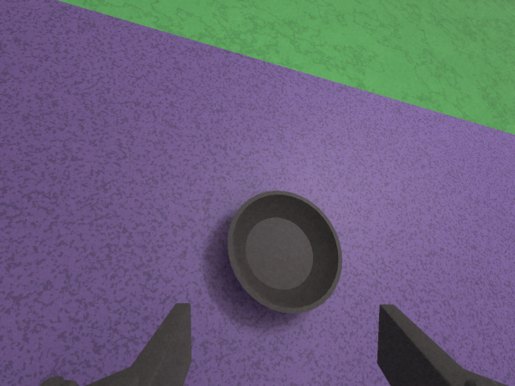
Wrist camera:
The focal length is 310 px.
[request] Which way, and how far, should the hand shift sideways to be centered on the bowl located at column 285, row 252?
[reply] 0.8 cm right.
[request] Point column 188, row 85 is the target. How far do I shift sideways and vertically to align?
[reply] 6.6 cm left and 12.7 cm up.
[request] alignment move for point column 18, row 199?
[reply] 14.4 cm left and 4.5 cm up.
[request] Is the gripper's aim off point column 430, row 296 by no more than 5 cm?
[reply] No.
[request] What's the range from the camera to point column 430, row 296?
[reply] 23.6 cm.
[request] What forward advance puts the fingertips level with the bowl located at column 285, row 252?
[reply] 9.2 cm.
[request] Would the hand remain short of point column 18, row 199 following a 4 cm forward move along its axis?
[reply] Yes.
